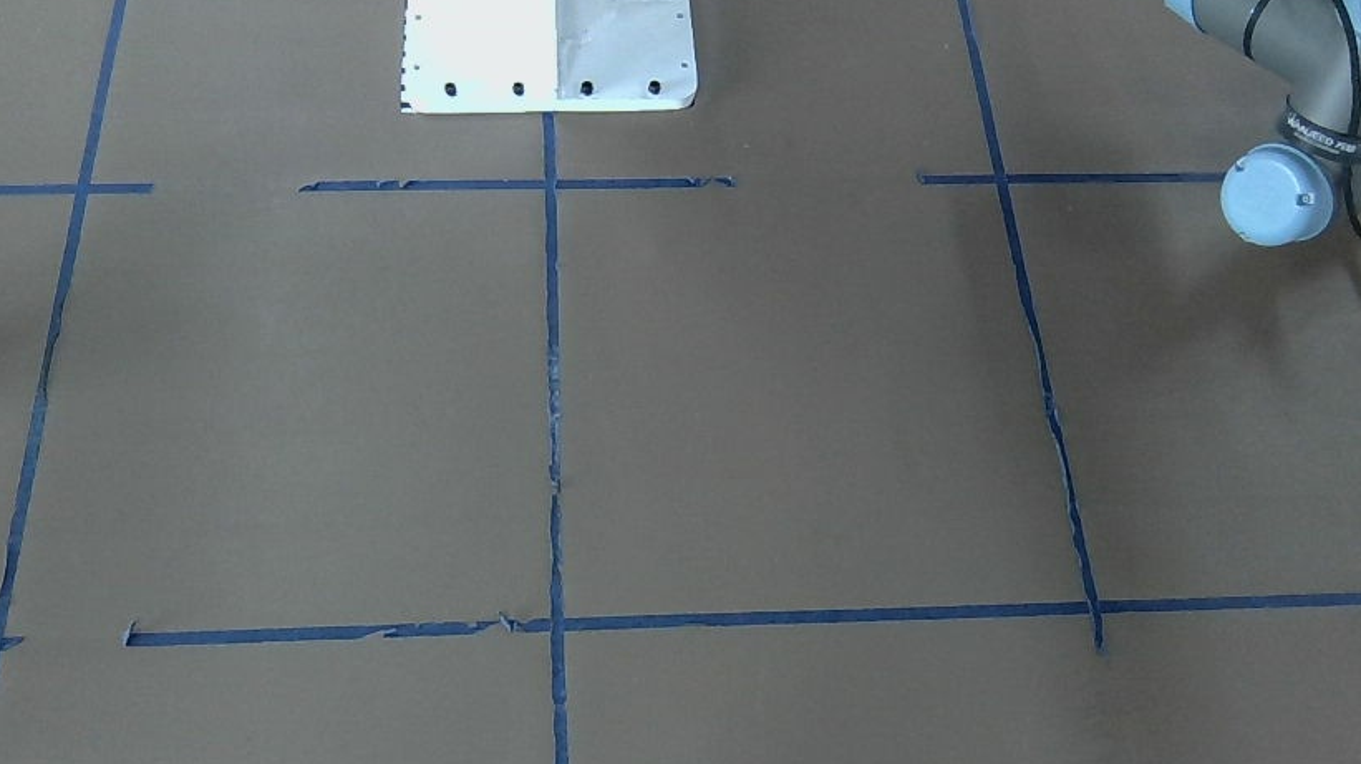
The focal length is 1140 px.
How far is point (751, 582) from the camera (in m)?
0.854
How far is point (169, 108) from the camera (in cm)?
101.3
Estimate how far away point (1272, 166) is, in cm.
83.9
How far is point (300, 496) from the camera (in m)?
0.873
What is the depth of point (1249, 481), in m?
0.914
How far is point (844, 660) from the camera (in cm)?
83.7
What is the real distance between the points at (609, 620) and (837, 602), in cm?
17.0
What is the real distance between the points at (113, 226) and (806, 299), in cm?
58.4
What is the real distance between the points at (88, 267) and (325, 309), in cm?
20.1
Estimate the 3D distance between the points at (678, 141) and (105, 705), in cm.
65.6
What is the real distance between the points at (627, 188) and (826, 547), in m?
0.369
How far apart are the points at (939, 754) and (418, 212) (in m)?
0.609
